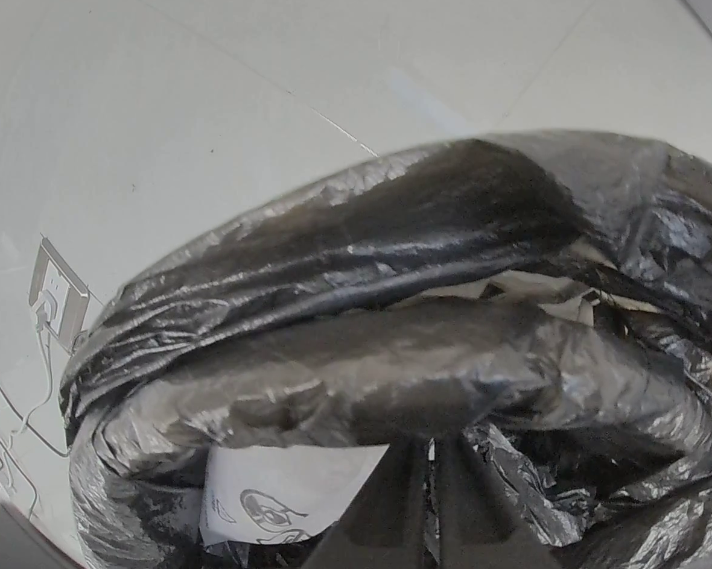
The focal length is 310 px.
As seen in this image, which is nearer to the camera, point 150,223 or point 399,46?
point 399,46

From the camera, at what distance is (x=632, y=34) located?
19.6 centimetres

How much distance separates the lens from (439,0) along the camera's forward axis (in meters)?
0.23

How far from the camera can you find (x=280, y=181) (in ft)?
0.93

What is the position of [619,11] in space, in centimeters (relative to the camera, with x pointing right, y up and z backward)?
(28.4, 31.8, -19.1)

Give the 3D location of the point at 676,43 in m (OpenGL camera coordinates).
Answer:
(0.381, 0.303, -0.184)

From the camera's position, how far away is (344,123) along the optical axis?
26.5 centimetres

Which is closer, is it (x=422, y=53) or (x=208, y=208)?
(x=422, y=53)

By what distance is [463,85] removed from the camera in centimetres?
24.4

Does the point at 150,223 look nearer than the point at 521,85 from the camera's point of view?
No

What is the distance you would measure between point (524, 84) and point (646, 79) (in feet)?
0.55

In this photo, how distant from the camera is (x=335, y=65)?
254 mm

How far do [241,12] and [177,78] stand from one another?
0.09 metres

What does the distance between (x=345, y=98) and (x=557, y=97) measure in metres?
0.21

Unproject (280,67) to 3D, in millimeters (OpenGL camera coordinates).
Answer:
(-81, 203, -260)

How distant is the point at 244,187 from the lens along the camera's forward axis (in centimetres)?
28.9

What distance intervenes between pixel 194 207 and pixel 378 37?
0.24 m

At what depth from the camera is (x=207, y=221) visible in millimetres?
300

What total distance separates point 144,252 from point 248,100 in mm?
192

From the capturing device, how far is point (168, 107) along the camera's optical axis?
0.28 meters

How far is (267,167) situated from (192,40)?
173 mm
